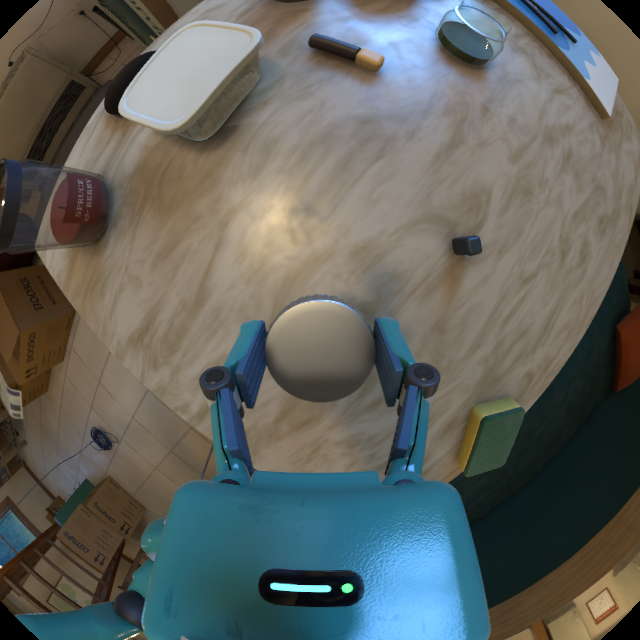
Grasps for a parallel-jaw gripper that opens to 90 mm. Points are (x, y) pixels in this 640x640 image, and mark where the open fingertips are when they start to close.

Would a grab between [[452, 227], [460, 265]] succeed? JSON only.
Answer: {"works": true}

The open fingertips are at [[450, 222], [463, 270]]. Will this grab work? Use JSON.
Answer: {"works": true}

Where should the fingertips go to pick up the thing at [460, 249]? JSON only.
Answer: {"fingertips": [[457, 218], [462, 273]]}

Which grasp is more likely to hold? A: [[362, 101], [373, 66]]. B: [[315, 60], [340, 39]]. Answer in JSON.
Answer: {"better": "B", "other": "finger_hits_object"}

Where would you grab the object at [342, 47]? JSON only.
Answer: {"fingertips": [[345, 74], [355, 43]]}

